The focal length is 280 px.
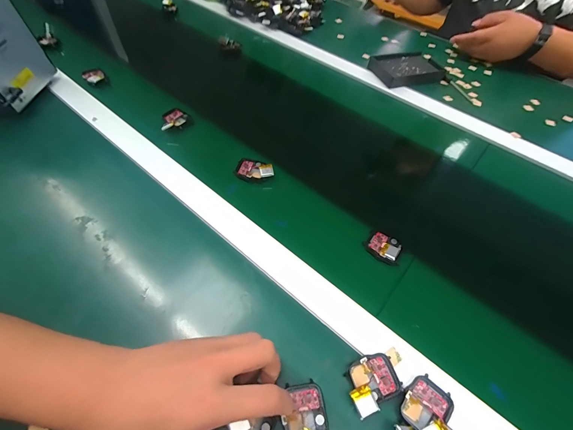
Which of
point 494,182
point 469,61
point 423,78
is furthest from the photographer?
point 494,182

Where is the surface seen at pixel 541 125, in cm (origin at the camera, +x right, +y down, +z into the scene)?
(49.0, -17.3, 54.2)

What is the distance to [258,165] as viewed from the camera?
0.415 m

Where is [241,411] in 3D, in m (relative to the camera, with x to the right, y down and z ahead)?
(-0.032, 0.141, 0.202)

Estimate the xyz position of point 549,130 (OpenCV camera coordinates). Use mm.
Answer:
(499, -161, 535)

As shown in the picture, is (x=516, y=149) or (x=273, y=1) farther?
(x=273, y=1)

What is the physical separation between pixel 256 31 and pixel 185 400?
75.0 centimetres

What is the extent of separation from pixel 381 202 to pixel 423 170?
0.625 feet

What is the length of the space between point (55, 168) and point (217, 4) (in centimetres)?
55.2

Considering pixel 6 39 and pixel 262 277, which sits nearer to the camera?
pixel 6 39

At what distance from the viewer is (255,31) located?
0.684m

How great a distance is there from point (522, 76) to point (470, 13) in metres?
0.217

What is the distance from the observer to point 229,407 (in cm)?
19.9

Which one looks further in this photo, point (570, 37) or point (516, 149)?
point (570, 37)

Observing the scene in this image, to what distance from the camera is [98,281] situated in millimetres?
318

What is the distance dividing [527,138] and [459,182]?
51.5cm

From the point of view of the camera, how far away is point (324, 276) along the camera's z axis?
3.905ft

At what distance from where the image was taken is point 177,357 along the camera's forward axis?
0.742 feet

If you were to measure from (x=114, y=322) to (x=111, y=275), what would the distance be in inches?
2.07

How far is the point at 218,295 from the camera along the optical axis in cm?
103.8

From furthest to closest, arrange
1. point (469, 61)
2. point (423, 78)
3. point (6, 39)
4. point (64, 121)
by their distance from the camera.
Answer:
1. point (469, 61)
2. point (423, 78)
3. point (64, 121)
4. point (6, 39)

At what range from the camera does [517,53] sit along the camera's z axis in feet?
2.036

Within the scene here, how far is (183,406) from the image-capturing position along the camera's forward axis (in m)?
0.197
